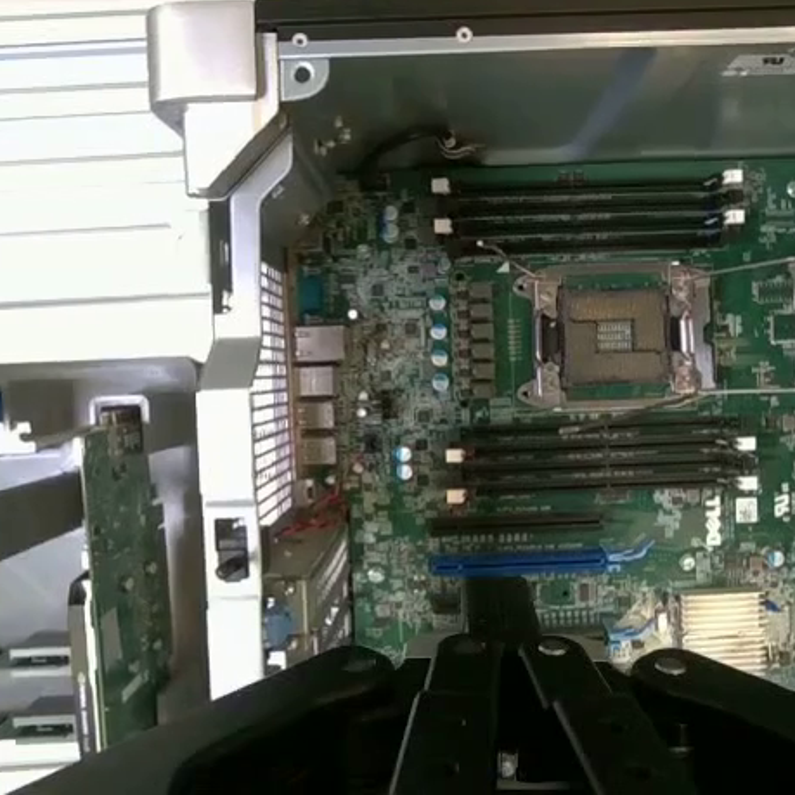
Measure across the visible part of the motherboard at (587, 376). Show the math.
Physical size ≈ 24.9 cm
Edges: (585, 165), (591, 638)
Size in pixels = √((591 - 585)² + (638 - 165)²) = 473 px
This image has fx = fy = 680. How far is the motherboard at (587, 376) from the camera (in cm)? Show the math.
Depth = focal length × physical size / size in pixels = 680 × 24.9 / 473 = 35.8 cm
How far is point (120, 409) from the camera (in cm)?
33.3
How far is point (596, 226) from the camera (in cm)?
35.4
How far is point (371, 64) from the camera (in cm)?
21.5
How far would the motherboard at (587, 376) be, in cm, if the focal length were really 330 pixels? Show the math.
Depth = focal length × physical size / size in pixels = 330 × 24.9 / 473 = 17.4 cm
